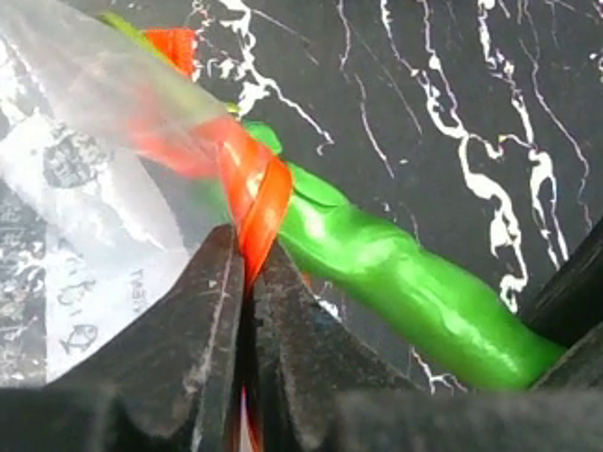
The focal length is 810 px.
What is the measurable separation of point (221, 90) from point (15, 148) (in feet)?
0.321

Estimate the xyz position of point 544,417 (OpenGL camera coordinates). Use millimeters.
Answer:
(10, -8, -35)

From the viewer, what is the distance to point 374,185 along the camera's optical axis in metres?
0.398

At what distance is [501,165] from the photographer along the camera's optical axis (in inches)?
17.41

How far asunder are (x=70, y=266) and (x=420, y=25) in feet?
0.733

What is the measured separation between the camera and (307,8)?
38.1 centimetres

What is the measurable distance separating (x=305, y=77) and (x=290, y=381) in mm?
309

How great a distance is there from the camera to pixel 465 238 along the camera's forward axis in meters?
0.427

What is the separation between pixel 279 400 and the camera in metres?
0.080

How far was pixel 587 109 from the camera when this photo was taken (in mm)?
480

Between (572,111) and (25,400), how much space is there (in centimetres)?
47.4

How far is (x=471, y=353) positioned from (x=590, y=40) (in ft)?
1.182

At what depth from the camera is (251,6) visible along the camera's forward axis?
36.5 centimetres

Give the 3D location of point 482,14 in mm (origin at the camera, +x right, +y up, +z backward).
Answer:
(99, 117, -441)

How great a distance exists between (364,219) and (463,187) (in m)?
0.251

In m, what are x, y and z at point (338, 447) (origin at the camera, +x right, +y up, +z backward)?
(0.002, -0.010, -0.038)

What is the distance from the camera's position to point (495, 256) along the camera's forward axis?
438 millimetres

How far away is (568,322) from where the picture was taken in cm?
19.7
